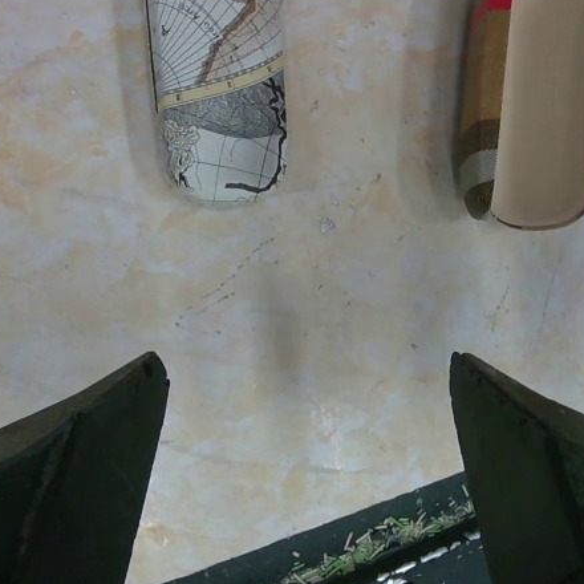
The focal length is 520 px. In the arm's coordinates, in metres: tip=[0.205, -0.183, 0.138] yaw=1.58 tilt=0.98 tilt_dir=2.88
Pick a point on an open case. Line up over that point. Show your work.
Open case: pixel (544, 101)
Spot straight below the gripper: (221, 350)
Error right in the picture ≈ 0.180 m
Error up in the picture ≈ 0.142 m
Picture right, in the arm's axes = (cos(yaw), sin(yaw)) = (cos(1.58), sin(1.58)) = (-0.009, 1.000)
Picture up, in the arm's axes = (-sin(yaw), cos(yaw)) = (-1.000, -0.009)
Move = error right × picture right + error up × picture up = 0.180 × (-0.009, 1.000) + 0.142 × (-1.000, -0.009) = (-0.144, 0.179) m
Goal = tip + move = (0.205, -0.183) + (-0.144, 0.179) = (0.061, -0.004) m
Distance to move = √((-0.144)² + 0.179²) = 0.230 m
Lined up before the move (within 0.02 m)? 0.230 ≥ 0.02, so no
